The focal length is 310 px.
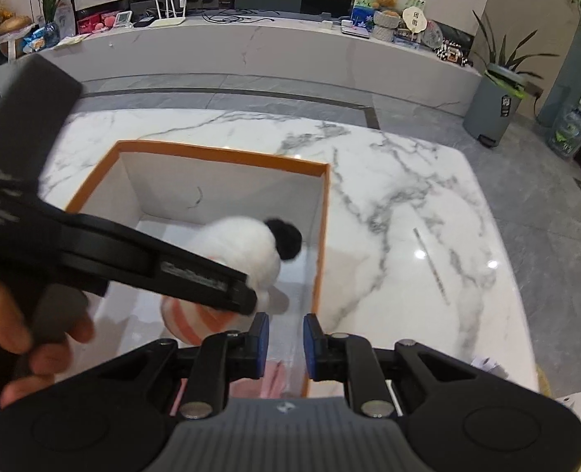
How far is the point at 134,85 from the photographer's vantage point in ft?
4.623

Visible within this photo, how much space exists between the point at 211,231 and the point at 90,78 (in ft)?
6.574

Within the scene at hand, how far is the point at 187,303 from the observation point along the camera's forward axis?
0.172 meters

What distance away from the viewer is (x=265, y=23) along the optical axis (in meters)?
1.311

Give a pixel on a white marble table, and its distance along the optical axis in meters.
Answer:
(417, 200), 0.415 meters

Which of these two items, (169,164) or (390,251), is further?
(390,251)

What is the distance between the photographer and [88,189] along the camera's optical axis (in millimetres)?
232

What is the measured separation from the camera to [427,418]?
0.048m

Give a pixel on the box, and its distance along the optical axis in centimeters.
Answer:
(219,152), 26.5 centimeters

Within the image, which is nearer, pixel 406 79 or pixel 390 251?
pixel 390 251

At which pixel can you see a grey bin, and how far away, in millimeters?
(495,101), 1188 millimeters

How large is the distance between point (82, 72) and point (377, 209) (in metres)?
2.022

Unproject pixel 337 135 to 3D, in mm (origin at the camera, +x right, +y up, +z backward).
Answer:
(78, 169, -495)

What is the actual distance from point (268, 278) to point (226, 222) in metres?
0.051

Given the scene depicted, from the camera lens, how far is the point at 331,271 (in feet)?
1.082

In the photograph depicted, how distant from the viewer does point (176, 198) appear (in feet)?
1.030

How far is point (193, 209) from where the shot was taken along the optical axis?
0.325m

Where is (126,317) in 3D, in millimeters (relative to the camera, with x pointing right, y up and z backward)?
(-164, -80, -270)

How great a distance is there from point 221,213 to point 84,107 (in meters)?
1.536
